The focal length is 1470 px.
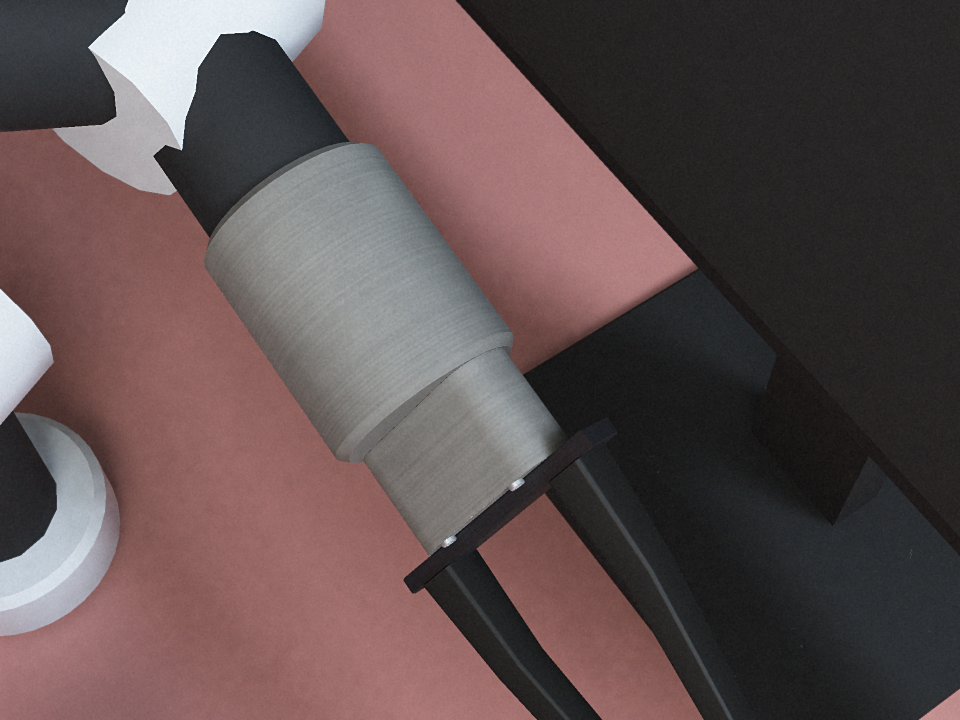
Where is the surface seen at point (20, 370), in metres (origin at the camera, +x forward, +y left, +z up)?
(0.517, 0.162, -0.004)

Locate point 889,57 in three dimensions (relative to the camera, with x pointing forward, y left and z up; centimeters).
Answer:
(41.9, -11.7, 8.6)

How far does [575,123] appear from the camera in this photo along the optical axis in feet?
2.044

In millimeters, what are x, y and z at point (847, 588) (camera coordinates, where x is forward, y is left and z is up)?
(618, -154, -96)

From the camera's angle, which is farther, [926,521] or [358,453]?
[926,521]

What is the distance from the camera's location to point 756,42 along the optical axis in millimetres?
473

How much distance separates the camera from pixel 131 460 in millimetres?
660

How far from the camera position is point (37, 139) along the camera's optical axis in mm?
751

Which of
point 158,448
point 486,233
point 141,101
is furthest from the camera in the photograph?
point 486,233

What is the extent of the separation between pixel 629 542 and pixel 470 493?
0.050 meters

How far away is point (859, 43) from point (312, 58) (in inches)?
16.04

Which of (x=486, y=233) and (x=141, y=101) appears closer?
(x=141, y=101)

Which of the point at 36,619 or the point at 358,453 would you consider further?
the point at 36,619

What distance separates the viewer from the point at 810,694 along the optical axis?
0.595m

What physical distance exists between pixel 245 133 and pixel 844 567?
330mm

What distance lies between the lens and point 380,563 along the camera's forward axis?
63.5cm

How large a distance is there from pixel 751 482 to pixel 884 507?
58 millimetres

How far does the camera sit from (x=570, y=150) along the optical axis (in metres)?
0.745

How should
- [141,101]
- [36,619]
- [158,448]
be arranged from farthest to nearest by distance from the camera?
1. [158,448]
2. [36,619]
3. [141,101]

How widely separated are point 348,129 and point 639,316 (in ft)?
0.608

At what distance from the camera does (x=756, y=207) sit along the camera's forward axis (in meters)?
0.527

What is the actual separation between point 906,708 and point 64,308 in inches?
16.49

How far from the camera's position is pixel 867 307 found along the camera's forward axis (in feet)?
1.632
